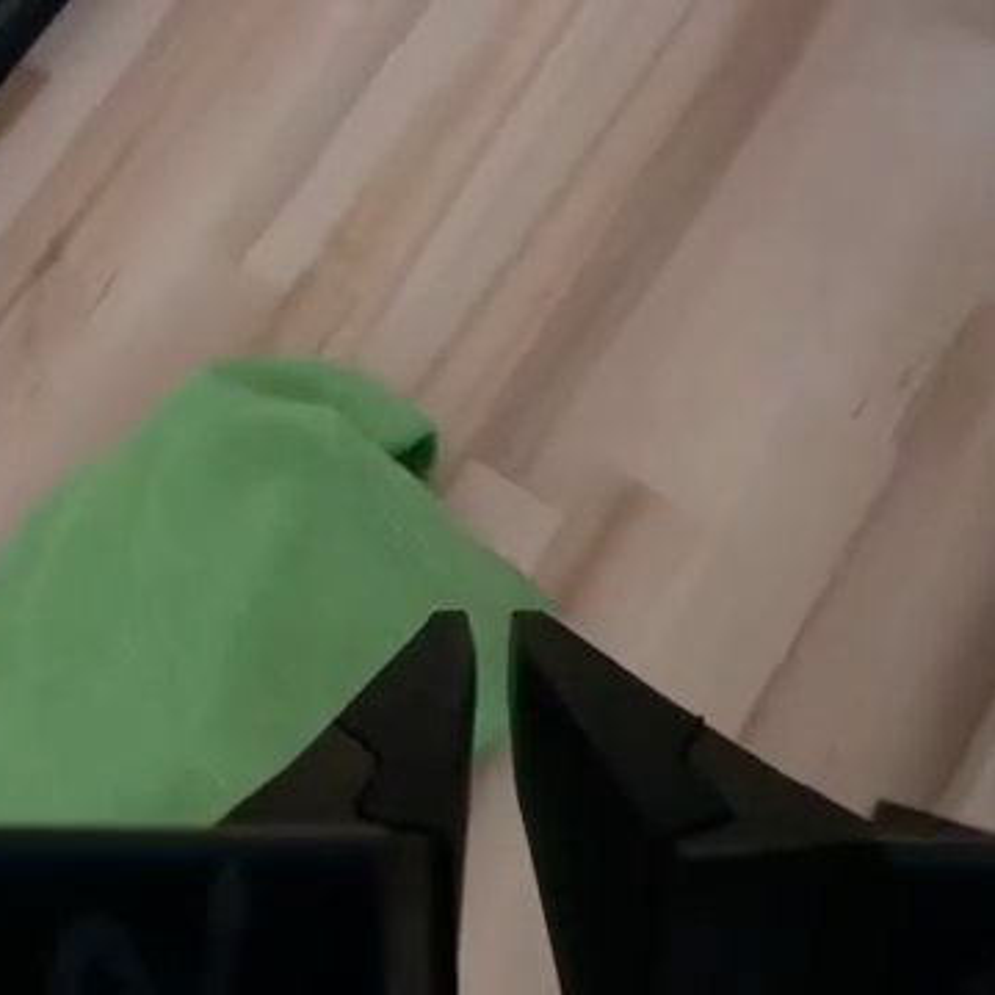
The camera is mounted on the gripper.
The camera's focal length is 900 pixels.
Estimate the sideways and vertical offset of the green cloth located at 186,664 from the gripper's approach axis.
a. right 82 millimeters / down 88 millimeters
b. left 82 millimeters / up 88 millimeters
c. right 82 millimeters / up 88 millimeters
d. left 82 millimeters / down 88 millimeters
d.
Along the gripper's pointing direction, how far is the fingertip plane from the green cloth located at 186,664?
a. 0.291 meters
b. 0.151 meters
b.
